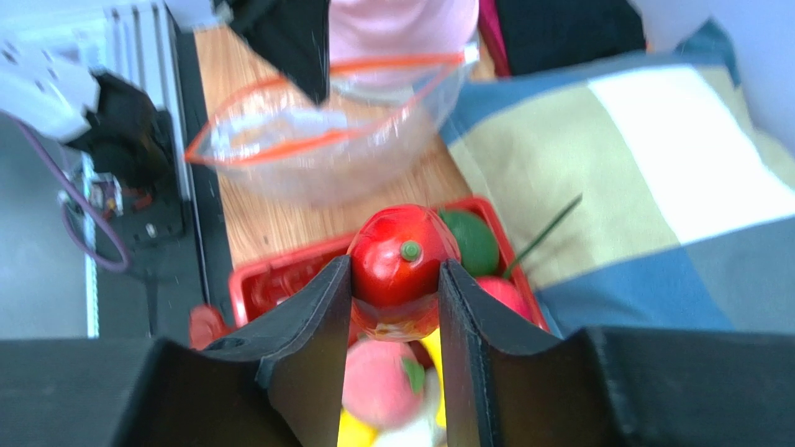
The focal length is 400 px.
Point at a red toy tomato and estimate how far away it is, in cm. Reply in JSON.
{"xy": [404, 243], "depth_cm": 14.0}
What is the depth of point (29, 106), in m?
0.356
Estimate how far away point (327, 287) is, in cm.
11.3
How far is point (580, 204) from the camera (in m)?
0.377
